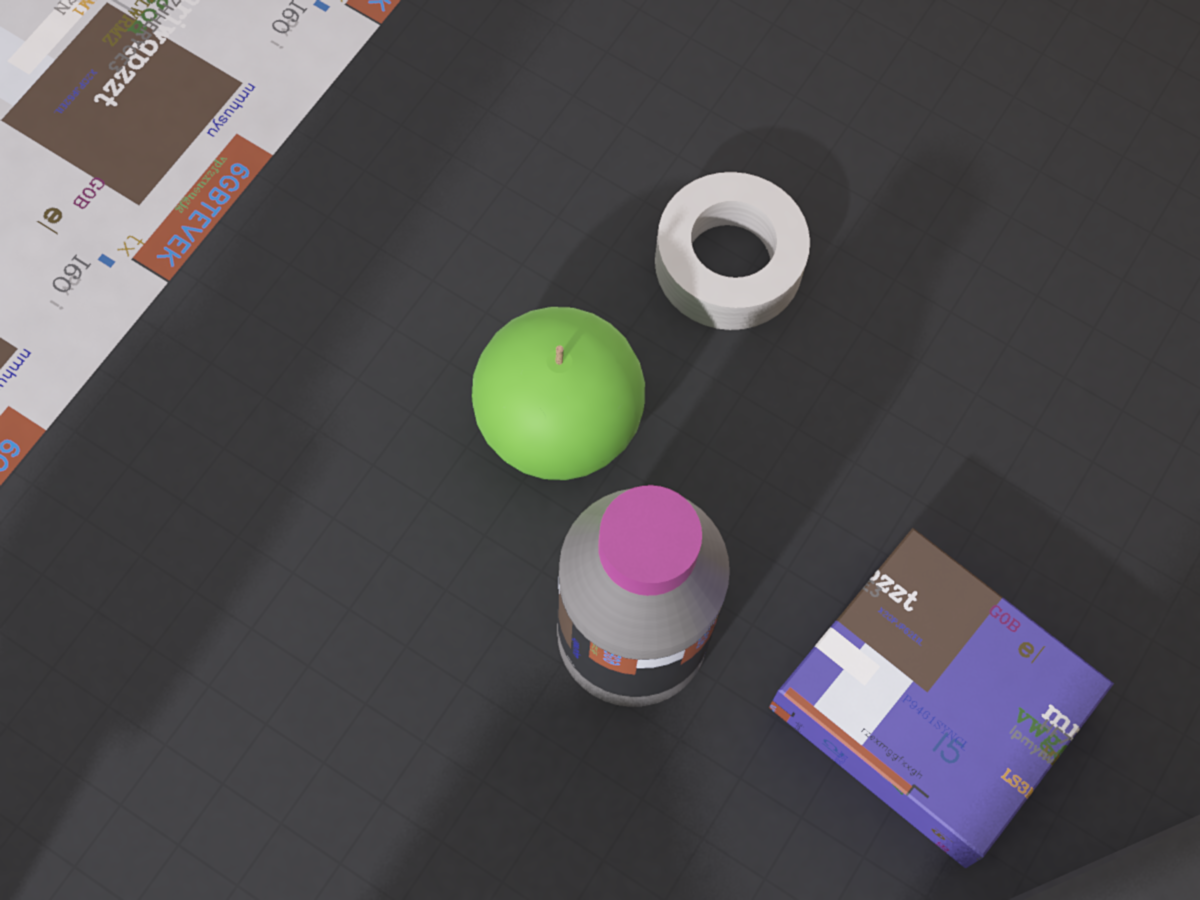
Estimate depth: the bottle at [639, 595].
0.526 meters
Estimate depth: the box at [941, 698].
0.588 meters
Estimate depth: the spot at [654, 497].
0.522 meters
